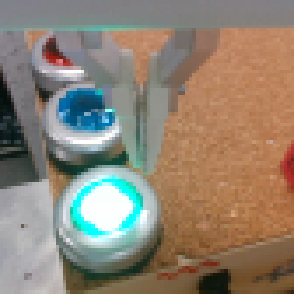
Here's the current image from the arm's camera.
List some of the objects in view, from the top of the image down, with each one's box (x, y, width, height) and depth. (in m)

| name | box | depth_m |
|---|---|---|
| silver round push light | [32, 32, 56, 66] | 0.314 |
| red plastic object | [42, 38, 32, 28] | 0.329 |
| silver round push light | [42, 84, 80, 84] | 0.267 |
| silver round push light | [52, 164, 109, 109] | 0.226 |

